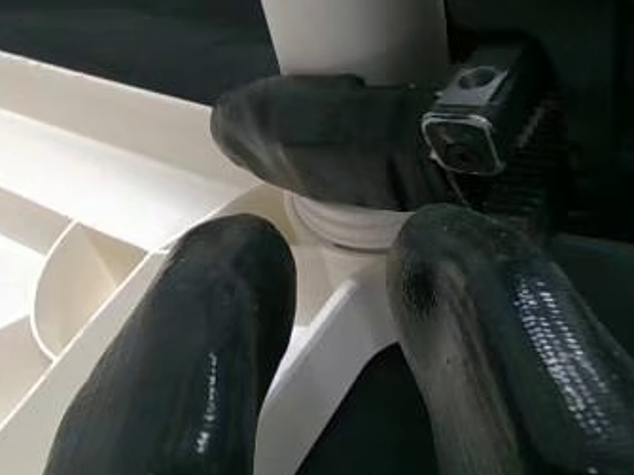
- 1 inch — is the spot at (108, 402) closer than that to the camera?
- No.
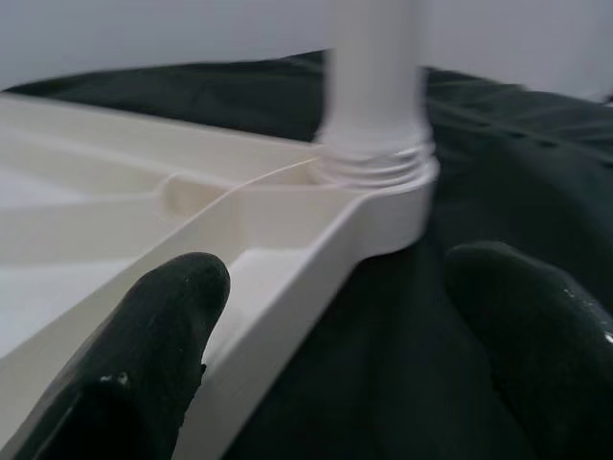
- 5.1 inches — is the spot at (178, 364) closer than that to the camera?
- Yes.
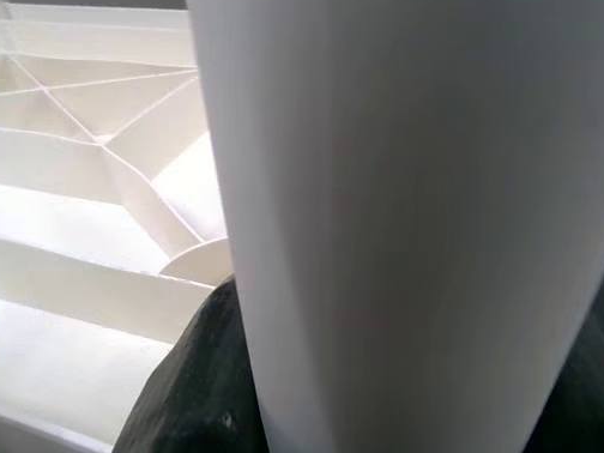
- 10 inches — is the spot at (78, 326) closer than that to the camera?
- Yes.
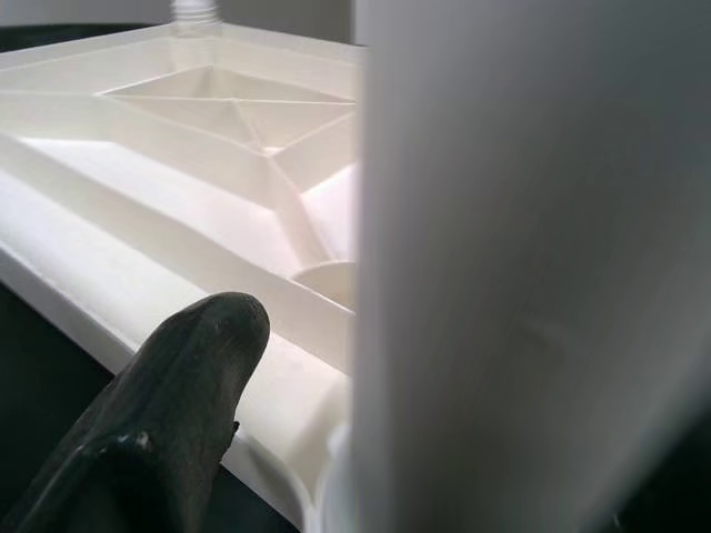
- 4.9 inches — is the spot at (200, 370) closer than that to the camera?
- Yes.
